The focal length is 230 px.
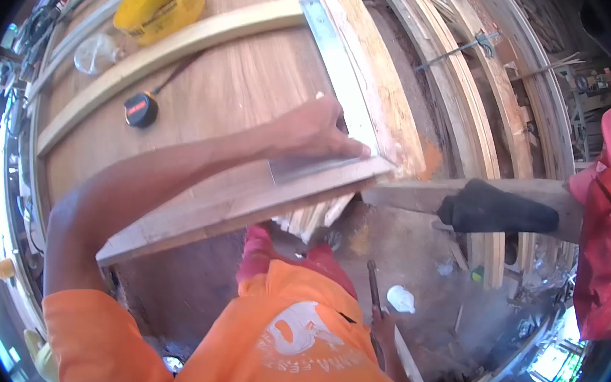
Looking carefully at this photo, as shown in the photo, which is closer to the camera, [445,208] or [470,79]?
[445,208]

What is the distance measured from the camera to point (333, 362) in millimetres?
221

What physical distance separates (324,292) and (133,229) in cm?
39.3

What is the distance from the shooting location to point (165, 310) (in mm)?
1374

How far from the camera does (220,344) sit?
210 millimetres

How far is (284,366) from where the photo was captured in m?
0.20

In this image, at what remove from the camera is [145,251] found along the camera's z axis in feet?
1.02

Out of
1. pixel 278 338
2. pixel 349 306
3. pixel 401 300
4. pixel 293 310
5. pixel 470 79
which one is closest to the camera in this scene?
pixel 278 338

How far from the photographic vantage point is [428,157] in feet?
5.00

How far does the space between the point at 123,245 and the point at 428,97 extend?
6.402ft

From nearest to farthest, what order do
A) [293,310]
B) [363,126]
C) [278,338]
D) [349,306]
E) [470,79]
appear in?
[278,338] → [363,126] → [293,310] → [349,306] → [470,79]

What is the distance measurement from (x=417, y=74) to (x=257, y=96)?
5.697ft

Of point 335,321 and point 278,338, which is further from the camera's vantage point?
point 335,321

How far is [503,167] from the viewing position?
1369 millimetres

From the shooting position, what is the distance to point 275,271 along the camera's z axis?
0.47 metres

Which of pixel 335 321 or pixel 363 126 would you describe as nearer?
pixel 363 126

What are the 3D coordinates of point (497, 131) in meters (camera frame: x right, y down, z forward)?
(1.615, -0.531, 1.330)

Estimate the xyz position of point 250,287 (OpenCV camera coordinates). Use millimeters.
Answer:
(-118, 205, 437)

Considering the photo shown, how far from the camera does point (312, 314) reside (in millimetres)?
362

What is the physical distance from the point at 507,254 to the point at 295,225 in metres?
2.14

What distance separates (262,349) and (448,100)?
1.46 m

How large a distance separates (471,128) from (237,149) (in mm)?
1458

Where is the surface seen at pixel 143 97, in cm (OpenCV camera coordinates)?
(-26.1, -15.3, 27.0)
